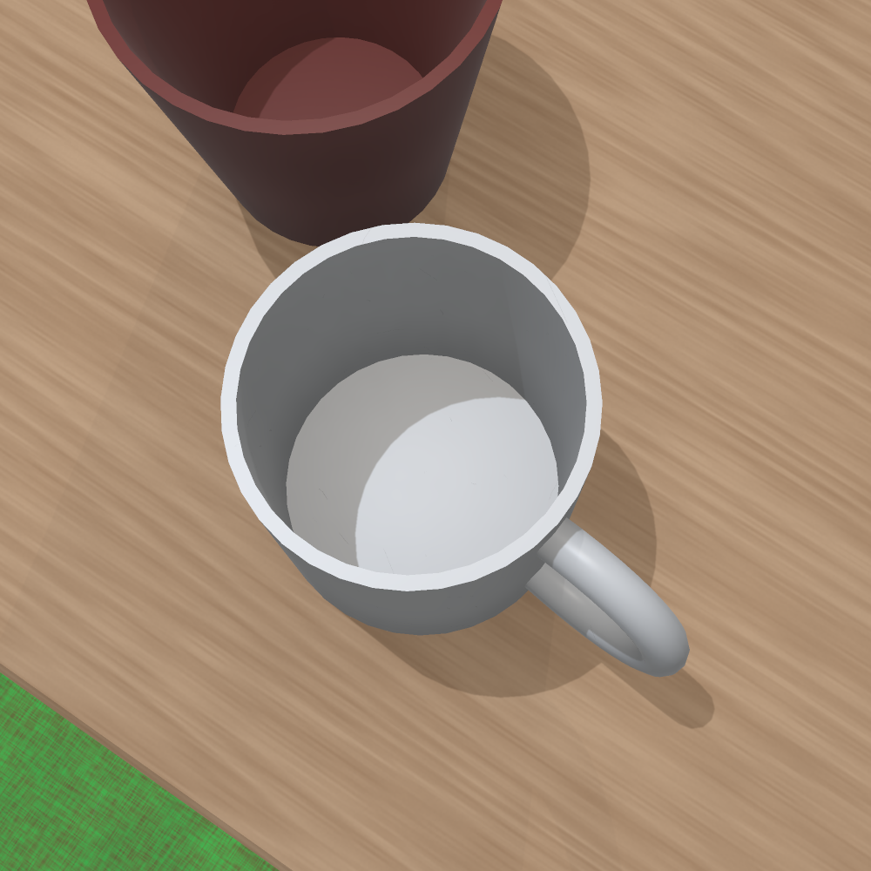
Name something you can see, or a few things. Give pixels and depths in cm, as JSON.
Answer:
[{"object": "mug", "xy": [432, 440], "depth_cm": 33.9}]

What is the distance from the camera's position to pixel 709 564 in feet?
1.09

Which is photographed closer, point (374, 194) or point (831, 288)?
point (374, 194)

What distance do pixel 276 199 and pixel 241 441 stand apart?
0.249ft

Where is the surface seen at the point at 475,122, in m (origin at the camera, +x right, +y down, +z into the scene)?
(0.011, -0.084, 0.364)

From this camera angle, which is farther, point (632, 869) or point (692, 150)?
point (692, 150)

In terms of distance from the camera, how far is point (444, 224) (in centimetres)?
35.7

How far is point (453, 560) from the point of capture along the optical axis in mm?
331

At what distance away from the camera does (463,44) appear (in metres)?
0.27

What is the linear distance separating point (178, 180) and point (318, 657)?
0.432 feet

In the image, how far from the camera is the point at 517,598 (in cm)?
32.8

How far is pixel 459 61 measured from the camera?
26.7cm

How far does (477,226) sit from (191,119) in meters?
0.10

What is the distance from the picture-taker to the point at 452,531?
333 mm

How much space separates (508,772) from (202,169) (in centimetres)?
17.5

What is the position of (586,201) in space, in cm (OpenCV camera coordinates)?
(4.0, -6.2, 35.8)

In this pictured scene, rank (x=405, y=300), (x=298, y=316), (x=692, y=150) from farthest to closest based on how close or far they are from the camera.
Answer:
(x=692, y=150), (x=405, y=300), (x=298, y=316)

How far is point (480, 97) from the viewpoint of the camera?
366 millimetres
